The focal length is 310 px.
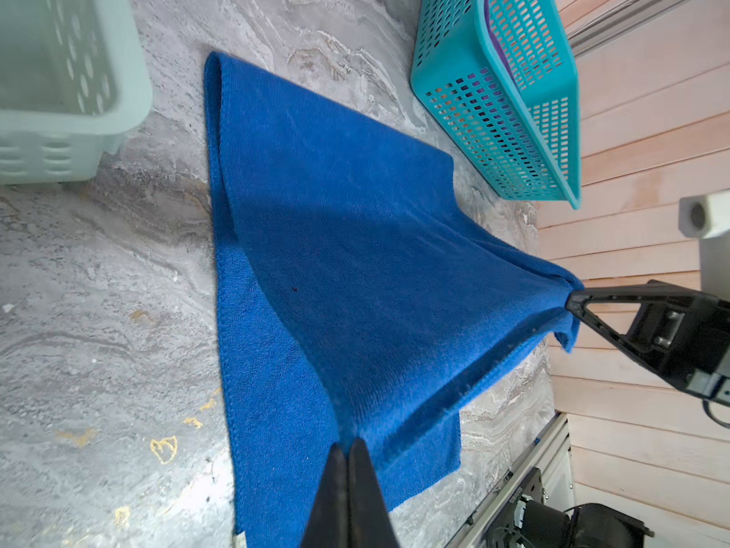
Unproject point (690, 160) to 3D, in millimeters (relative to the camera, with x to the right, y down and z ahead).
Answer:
(573, -187, 582)

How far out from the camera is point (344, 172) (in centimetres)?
28.2

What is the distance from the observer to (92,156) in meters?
0.127

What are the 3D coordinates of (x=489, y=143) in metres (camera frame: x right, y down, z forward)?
(0.164, -0.161, 0.421)

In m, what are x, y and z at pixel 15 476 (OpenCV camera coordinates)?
(-0.162, 0.087, 0.129)

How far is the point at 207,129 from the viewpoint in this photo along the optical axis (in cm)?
20.6

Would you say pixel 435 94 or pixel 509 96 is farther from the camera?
pixel 435 94

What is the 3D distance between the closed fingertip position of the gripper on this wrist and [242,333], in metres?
0.141

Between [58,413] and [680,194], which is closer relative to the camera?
[58,413]

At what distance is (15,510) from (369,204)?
286mm

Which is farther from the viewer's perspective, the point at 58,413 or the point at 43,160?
the point at 58,413

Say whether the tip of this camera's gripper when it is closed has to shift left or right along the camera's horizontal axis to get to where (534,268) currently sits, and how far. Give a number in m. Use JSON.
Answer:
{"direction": "right", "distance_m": 0.161}

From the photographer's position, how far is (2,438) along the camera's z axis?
12.8 centimetres

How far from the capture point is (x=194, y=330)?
0.189m

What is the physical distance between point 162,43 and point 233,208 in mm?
104

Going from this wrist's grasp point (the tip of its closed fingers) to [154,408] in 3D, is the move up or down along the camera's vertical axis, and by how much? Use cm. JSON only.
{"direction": "down", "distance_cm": 2.0}

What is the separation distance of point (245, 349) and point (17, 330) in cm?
11.2

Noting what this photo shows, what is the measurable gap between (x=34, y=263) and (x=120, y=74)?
10.3 cm

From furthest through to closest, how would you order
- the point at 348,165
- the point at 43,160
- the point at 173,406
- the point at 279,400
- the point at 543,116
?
the point at 543,116 > the point at 348,165 > the point at 279,400 > the point at 173,406 > the point at 43,160

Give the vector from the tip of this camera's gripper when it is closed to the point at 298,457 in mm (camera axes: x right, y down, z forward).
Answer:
(-45, 77, 135)

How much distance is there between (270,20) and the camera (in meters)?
0.249

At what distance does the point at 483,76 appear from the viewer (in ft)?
1.074

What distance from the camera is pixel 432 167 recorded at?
0.380 metres

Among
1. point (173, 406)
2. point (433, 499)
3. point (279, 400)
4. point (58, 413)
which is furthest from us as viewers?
point (433, 499)

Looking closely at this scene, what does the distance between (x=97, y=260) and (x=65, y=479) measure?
4.06 inches

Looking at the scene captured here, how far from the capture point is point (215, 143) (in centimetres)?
20.6

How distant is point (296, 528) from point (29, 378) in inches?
7.43
